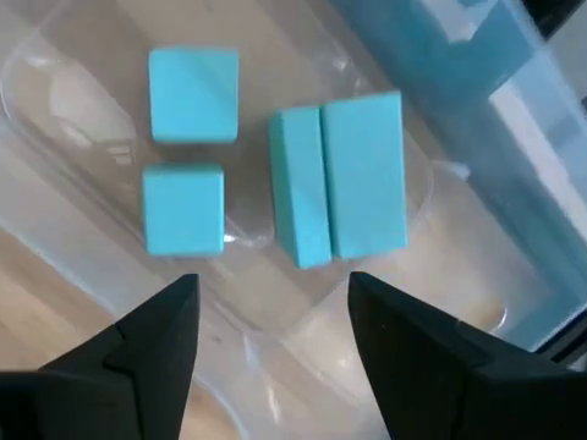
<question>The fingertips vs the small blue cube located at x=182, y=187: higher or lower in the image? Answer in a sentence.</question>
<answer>In the image, the fingertips appear lower than the small blue cube located at x=182, y=187.</answer>
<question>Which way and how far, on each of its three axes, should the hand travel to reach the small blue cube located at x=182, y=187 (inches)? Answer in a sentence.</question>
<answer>The arm brings its fingertips to the small blue cube located at x=182, y=187 by translating the gripper 1.2 inches to the left, 0.7 inches up and 1.7 inches forward.</answer>
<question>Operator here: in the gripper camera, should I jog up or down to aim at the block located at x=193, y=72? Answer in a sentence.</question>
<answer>Seen from the hand camera, aiming at the block located at x=193, y=72 calls for a shift up.</answer>
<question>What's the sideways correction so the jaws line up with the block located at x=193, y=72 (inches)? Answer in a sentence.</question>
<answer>Compared with the fingertips, the block located at x=193, y=72 sits off to the side by 1.0 inches to the left.</answer>
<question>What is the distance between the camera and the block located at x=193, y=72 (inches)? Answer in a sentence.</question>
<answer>From the lens, the block located at x=193, y=72 is about 5.2 inches away.</answer>
